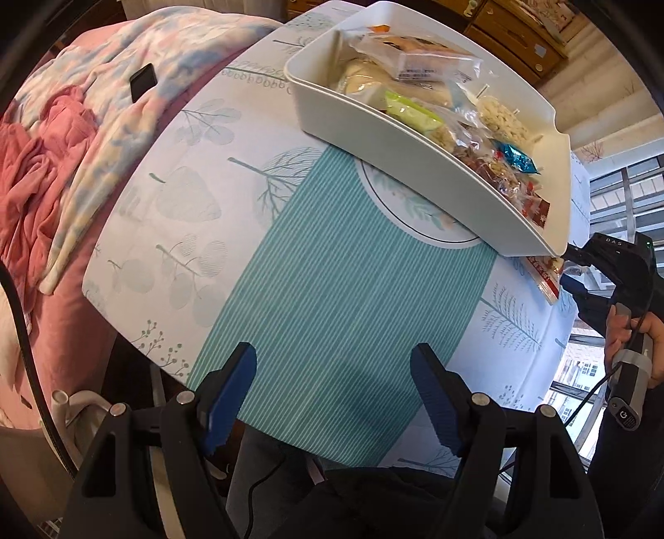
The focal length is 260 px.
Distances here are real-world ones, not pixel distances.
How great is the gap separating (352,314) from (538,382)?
0.306 metres

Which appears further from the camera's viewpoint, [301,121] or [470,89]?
[470,89]

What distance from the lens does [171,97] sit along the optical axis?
33.2 centimetres

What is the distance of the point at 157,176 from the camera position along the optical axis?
226 mm

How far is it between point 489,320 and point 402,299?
116mm

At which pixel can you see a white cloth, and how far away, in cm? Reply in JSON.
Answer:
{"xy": [194, 174], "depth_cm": 23.0}

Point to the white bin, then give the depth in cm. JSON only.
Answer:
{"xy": [398, 137], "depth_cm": 17.4}

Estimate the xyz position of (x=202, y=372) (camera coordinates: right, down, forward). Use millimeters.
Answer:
(-128, 91, 222)

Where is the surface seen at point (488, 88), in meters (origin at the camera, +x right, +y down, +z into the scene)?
(0.230, -0.281, 0.236)

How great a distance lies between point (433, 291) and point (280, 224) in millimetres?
167

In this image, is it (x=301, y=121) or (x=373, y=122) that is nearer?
(x=373, y=122)

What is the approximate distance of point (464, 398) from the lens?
0.073m

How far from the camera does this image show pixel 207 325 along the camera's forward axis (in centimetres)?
22.5

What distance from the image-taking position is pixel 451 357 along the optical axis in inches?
9.69

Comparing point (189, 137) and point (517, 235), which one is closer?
point (517, 235)

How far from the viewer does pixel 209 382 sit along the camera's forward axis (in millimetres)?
82

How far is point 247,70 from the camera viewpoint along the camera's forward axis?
0.241 m

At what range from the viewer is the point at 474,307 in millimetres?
251

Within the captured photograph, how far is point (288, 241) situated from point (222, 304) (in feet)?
0.286

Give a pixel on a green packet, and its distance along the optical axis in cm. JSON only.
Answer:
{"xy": [410, 111], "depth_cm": 15.6}
